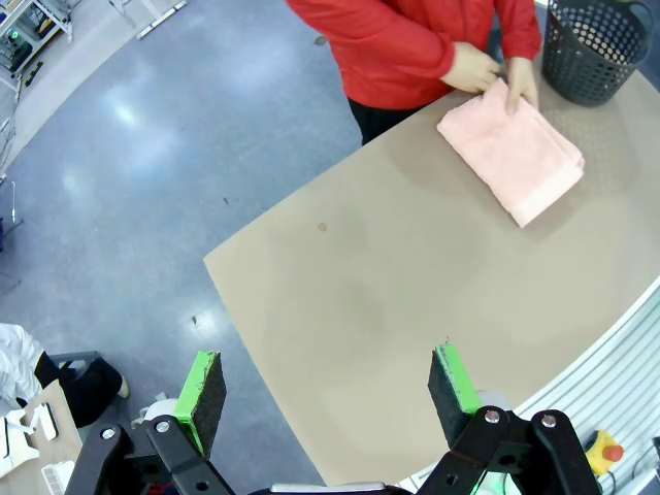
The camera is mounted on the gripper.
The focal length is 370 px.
Prompt: In terms of depth, which comes first from the camera: the spot at (408, 458) or the spot at (250, 134)? Reply in plain English.
Response: Of the spot at (408, 458) and the spot at (250, 134), the shallower in depth is the spot at (408, 458).

Prompt: Depth estimate for the worktop at pixel (392, 299), please. Reply in plain English.
Response: From the lens, the worktop at pixel (392, 299) is about 68 centimeters away.

Prompt: How far is the spot at (245, 36) from where the picture was taken? Reply in plain English.
Response: The depth of the spot at (245, 36) is 217 centimeters.

Prompt: Find out if the spot at (129, 158) is farther than 90 centimeters from the camera
Return a boolean.
Response: true

Prompt: Determine whether the spot at (619, 456) or the spot at (87, 125) is closer to the camera. Reply in plain English.
Response: Looking at the spot at (619, 456) and the spot at (87, 125), the camera sits closer to the spot at (619, 456).

Prompt: Give me the depth of the spot at (42, 248). Reply in plain English.
Response: Looking through the camera, the spot at (42, 248) is about 218 centimeters away.

